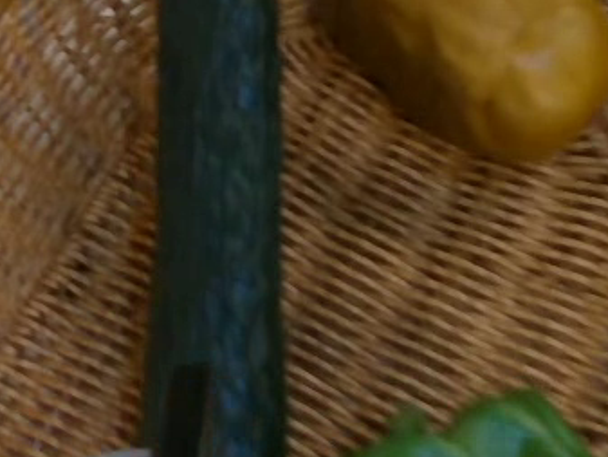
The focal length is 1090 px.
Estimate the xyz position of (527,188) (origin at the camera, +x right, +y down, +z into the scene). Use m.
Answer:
(0.070, -0.012, 0.346)

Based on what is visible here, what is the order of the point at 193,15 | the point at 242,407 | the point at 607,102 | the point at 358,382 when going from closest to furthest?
the point at 242,407, the point at 193,15, the point at 358,382, the point at 607,102

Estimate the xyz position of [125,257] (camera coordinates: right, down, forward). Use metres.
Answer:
(-0.055, 0.009, 0.335)

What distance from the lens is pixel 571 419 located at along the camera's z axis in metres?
0.317

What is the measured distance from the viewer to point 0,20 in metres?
0.313

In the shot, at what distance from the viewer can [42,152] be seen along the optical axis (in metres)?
0.337

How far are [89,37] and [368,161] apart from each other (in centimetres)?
9.8

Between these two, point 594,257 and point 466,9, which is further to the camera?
point 594,257

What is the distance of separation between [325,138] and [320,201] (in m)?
0.022

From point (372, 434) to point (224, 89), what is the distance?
10.7cm

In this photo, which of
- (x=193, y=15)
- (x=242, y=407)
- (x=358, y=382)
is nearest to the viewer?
(x=242, y=407)

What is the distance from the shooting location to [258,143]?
290 mm

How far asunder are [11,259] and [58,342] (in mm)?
29

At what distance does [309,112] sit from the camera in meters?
0.357

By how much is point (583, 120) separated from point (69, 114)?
0.156 m

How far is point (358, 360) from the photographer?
0.323 metres

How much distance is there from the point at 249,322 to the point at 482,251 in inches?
3.65

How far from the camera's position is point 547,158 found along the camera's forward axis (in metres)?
0.346

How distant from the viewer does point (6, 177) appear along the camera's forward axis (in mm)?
328

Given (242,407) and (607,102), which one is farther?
(607,102)

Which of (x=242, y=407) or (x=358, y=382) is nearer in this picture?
(x=242, y=407)

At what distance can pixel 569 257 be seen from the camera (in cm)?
33.7

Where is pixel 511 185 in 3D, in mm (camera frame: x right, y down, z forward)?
(65, -14, 346)
